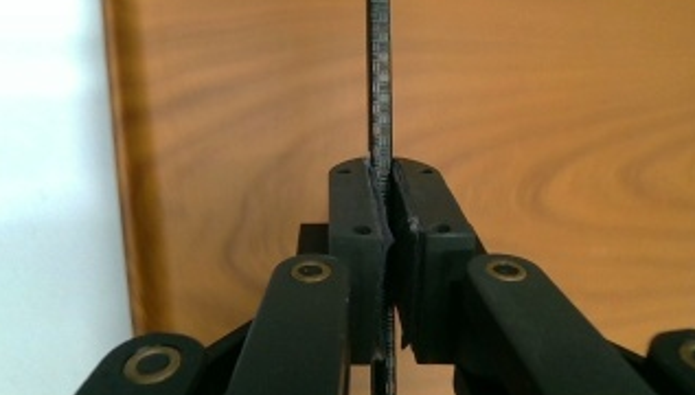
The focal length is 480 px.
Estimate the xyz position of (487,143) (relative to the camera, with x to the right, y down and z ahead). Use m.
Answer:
(0.049, -0.019, 0.167)

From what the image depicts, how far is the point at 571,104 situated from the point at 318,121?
101mm

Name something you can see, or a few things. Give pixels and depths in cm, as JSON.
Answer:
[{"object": "chopstick", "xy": [382, 102], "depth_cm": 10.5}]

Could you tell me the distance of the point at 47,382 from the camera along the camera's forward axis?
0.117m

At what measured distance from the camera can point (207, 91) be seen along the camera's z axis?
14.0 centimetres

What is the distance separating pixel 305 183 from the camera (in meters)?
0.144

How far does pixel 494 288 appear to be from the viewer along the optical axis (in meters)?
0.069

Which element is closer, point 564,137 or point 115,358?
point 115,358

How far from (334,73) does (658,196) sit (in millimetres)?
138

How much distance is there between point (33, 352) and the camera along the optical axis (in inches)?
4.60

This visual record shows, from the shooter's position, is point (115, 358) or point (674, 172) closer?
point (115, 358)

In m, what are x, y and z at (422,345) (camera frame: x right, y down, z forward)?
(0.013, 0.025, 0.081)

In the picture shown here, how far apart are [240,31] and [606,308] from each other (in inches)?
6.15

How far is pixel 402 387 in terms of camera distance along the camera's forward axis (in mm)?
140

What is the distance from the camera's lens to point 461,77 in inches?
6.68

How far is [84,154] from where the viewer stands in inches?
5.10

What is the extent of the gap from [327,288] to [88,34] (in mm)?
115
